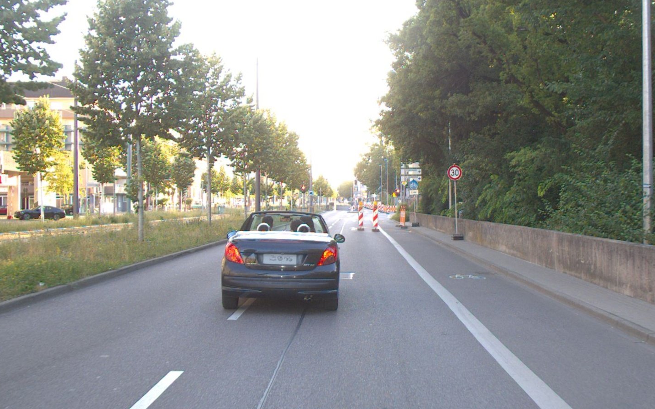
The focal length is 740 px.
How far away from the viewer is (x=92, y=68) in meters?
20.6

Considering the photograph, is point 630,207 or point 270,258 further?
point 630,207

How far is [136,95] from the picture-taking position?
2070 cm

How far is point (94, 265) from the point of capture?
46.9 feet

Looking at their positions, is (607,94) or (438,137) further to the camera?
(438,137)

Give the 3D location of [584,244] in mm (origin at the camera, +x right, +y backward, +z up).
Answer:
(4949, -13909, -737)

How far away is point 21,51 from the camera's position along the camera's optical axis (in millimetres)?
11932

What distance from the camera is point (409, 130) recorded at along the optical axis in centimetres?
4332

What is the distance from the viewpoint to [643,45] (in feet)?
49.9

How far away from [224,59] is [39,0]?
21.3 metres

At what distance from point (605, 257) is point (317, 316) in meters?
5.73

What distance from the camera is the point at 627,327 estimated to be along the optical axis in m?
9.08

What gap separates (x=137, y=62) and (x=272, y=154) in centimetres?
2955

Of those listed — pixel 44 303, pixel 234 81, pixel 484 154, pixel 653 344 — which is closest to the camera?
pixel 653 344

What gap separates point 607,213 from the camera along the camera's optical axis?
14.2 m

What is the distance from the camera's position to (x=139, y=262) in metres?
16.5

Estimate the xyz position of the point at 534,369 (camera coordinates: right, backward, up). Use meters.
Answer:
(1.96, -6.88, -1.49)

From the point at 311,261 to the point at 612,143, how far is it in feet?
32.3

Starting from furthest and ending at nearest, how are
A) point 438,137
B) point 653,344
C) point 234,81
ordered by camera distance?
point 438,137, point 234,81, point 653,344

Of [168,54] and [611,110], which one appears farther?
[168,54]

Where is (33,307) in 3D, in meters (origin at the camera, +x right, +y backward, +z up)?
(-4.10, -10.62, -1.37)

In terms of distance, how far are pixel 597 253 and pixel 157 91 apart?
1342cm

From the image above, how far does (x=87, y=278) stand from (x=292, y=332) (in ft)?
19.2
